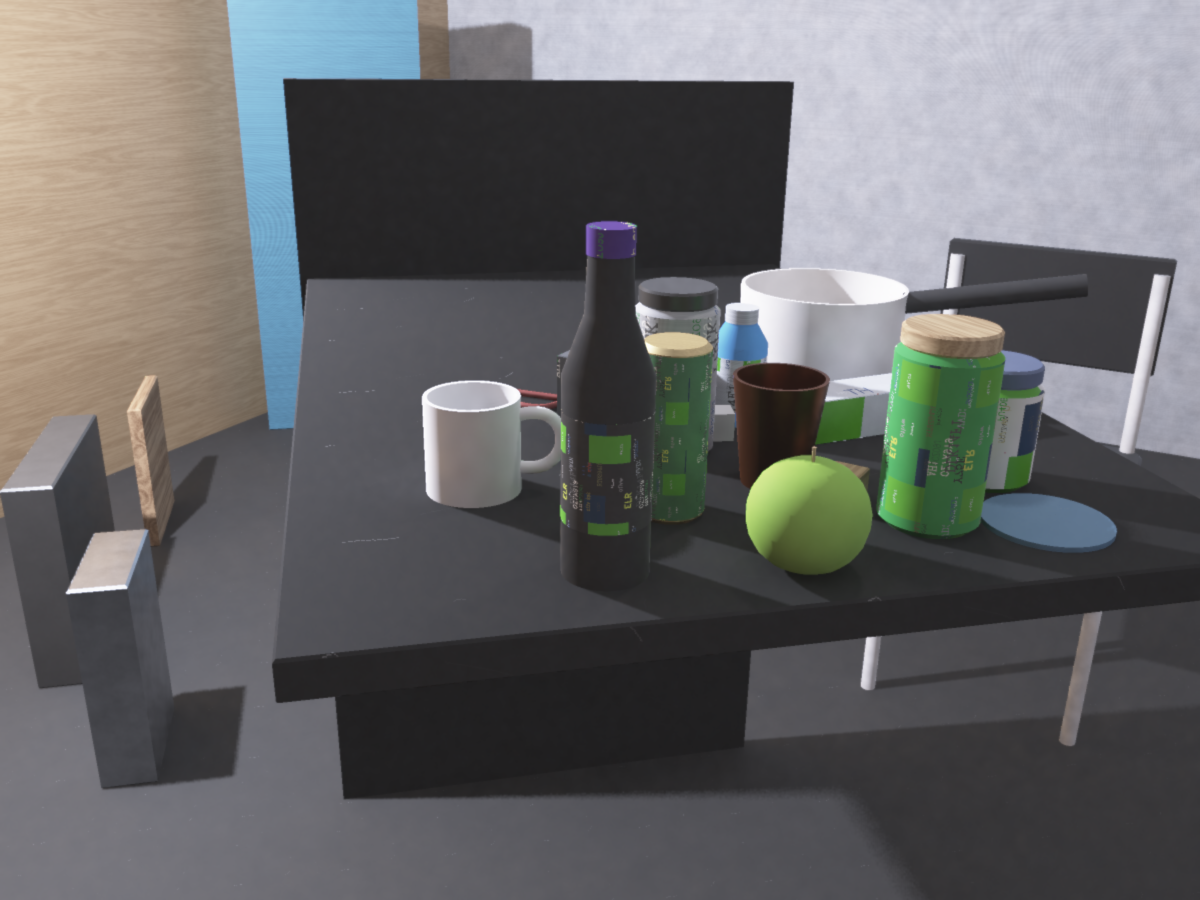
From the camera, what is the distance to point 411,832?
5.935 ft

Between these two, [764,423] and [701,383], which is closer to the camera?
[701,383]

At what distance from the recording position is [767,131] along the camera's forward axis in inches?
64.23

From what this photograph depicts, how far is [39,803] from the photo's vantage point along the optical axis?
186.1 cm

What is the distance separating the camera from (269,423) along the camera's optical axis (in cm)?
356.1

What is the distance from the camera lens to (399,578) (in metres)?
0.72

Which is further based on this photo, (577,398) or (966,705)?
(966,705)

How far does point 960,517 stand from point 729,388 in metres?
0.28

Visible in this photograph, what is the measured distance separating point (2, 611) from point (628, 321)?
7.519 ft

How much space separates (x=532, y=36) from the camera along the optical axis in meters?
4.08

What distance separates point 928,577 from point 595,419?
256mm

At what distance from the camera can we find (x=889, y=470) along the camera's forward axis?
31.32 inches

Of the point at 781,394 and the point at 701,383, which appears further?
the point at 781,394

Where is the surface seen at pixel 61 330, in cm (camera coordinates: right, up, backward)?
(-146.2, 32.4, -297.5)

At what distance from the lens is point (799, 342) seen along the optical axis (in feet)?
3.54

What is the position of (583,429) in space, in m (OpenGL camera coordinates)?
(-0.010, 0.013, -0.676)

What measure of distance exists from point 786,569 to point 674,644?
0.10m
